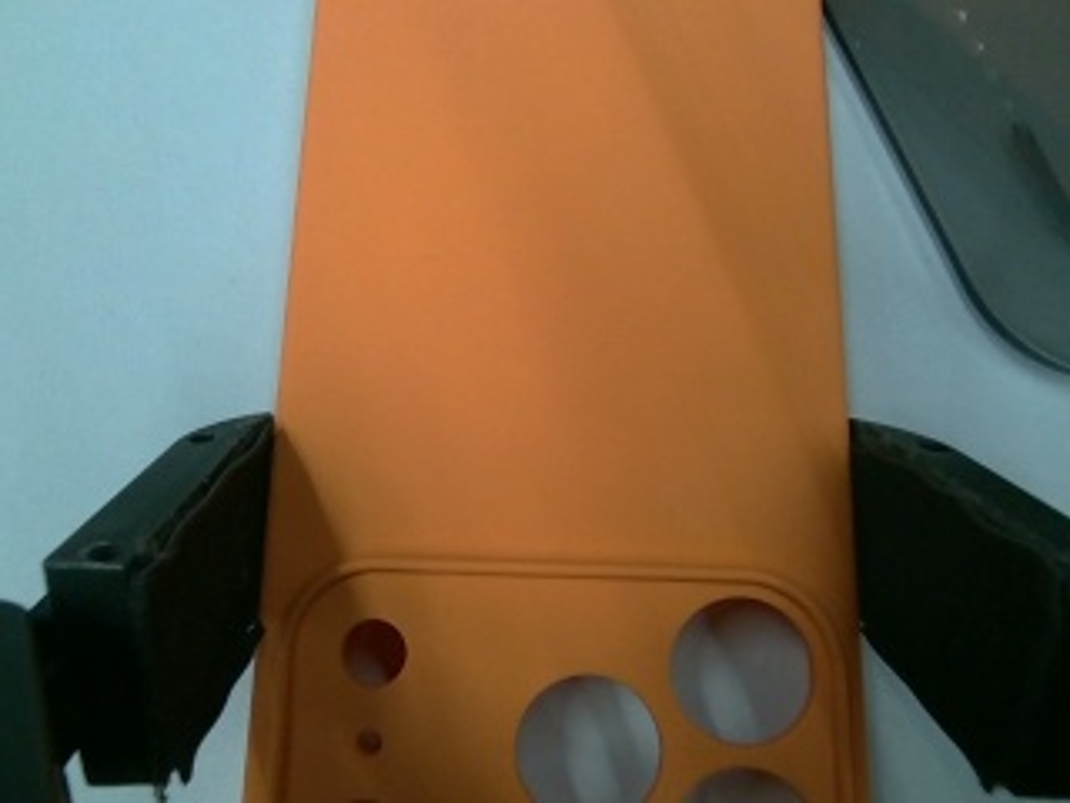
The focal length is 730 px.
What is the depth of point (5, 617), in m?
0.055
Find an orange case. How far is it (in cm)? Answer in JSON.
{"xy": [563, 446], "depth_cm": 8.0}
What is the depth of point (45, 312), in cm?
10.9
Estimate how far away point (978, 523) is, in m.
0.064
